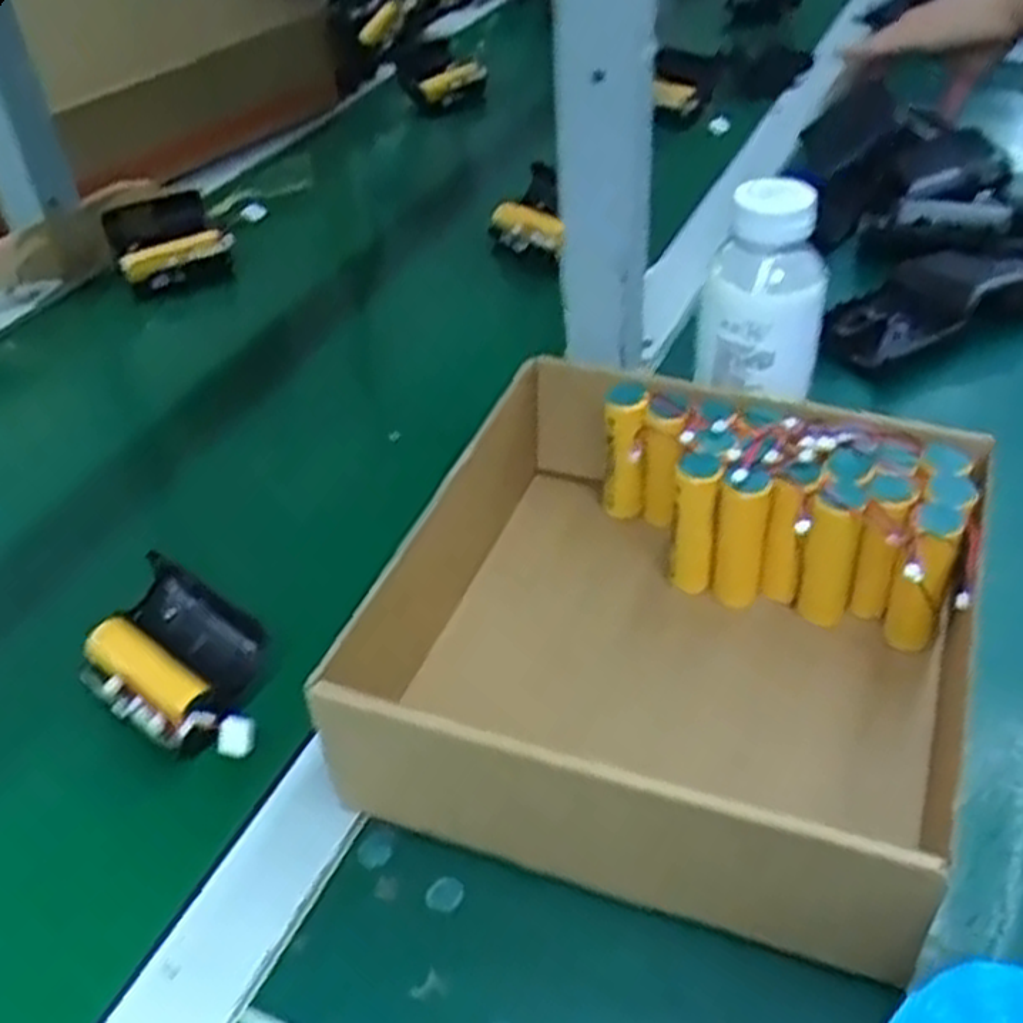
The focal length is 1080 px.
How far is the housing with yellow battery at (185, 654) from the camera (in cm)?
47.6
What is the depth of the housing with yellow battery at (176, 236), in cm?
81.6
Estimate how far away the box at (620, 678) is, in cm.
46.3
